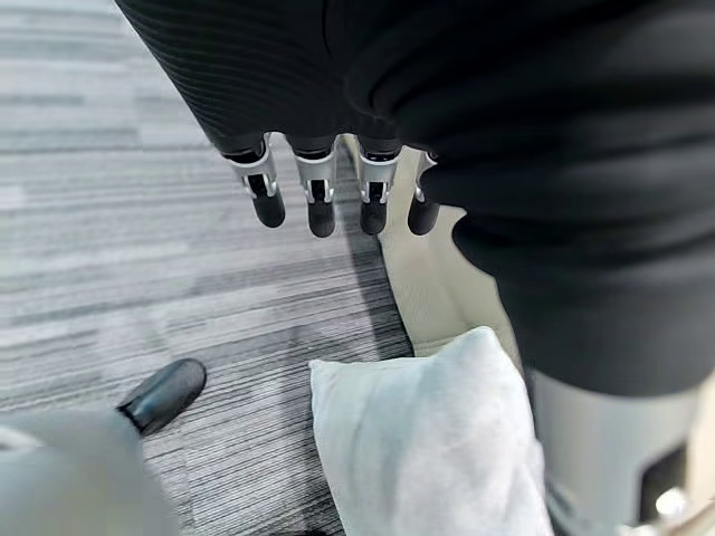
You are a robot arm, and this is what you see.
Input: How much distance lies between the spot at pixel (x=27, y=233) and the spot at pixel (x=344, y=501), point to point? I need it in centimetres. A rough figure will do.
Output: 62 cm.
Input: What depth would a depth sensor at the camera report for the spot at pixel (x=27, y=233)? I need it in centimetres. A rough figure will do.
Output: 55 cm.
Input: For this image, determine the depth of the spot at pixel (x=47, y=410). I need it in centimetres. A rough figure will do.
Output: 49 cm.
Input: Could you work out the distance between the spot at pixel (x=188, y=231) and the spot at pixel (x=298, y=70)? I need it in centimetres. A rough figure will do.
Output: 62 cm.
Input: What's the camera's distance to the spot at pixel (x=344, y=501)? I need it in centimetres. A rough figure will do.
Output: 40 cm.
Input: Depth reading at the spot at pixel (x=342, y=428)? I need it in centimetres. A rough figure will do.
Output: 44 cm.
